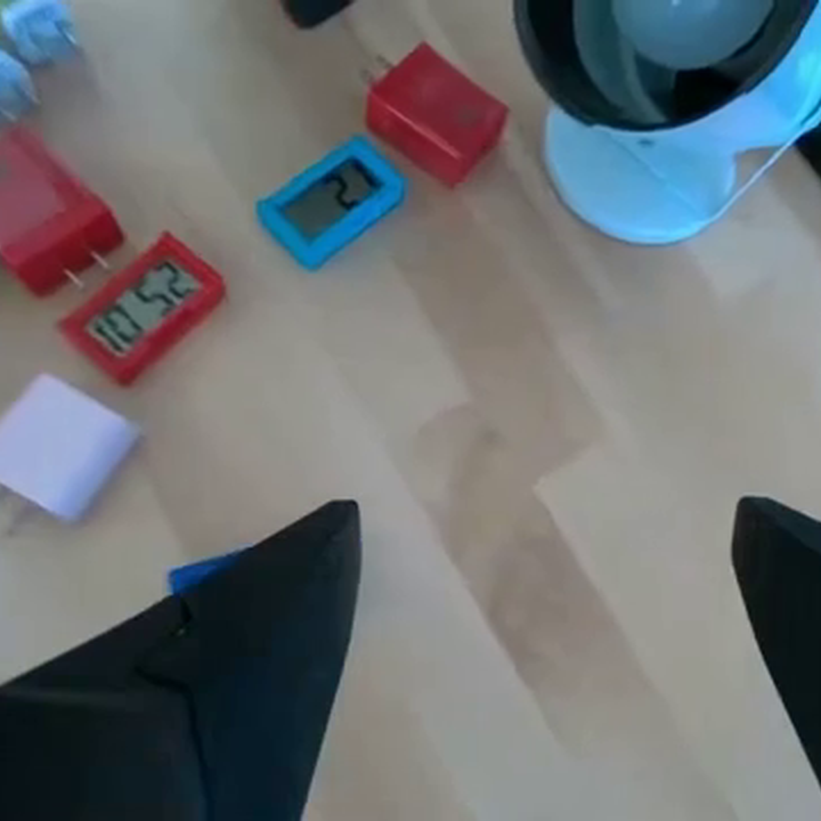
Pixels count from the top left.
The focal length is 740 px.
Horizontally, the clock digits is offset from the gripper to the left.
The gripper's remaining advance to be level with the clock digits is 0.216 metres.
